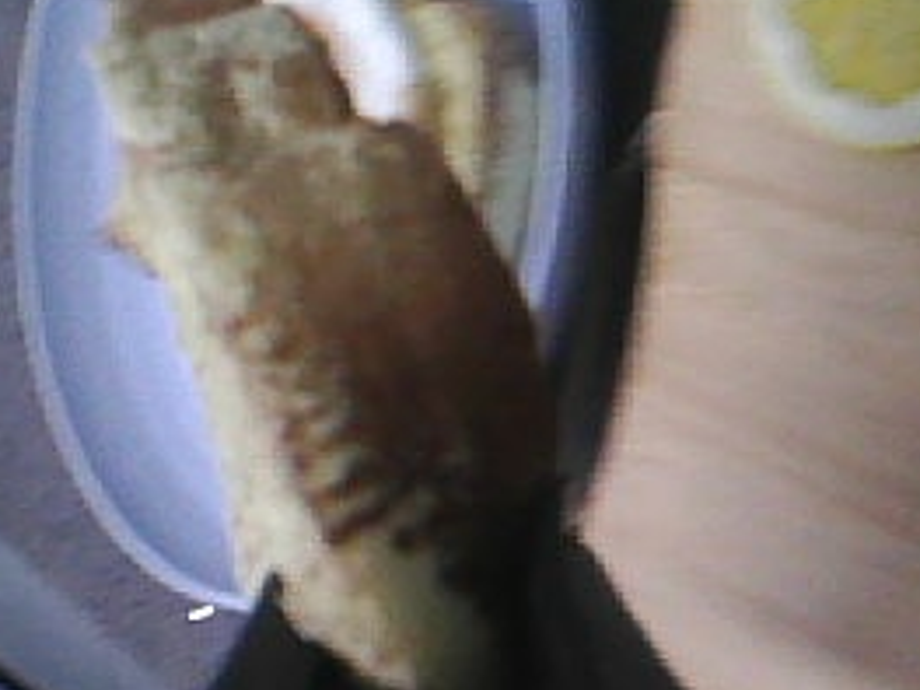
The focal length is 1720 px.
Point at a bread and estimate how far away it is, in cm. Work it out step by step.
Position in the image: (351, 309)
Edges: (193, 358), (495, 246)
Size in pixels = √((495 − 193)² + (358 − 246)²) = 322 px
Physical size ≈ 2.0 cm
Distance from the camera = focal length × physical size / size in pixels = 1720 × 2.0 / 322 = 10.7 cm
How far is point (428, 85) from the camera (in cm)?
35.7
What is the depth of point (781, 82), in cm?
29.3
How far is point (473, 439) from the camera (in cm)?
10.2
